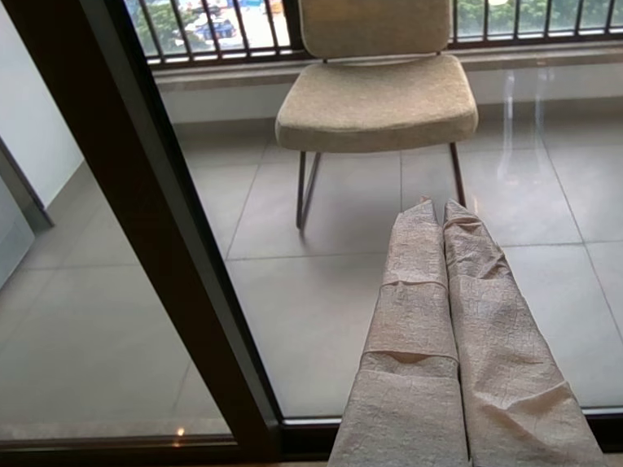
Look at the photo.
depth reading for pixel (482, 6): 1.72 m
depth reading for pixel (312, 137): 1.45 m
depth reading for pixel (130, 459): 1.17 m
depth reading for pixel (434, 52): 1.58 m
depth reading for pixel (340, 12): 1.55 m
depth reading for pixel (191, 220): 0.78 m
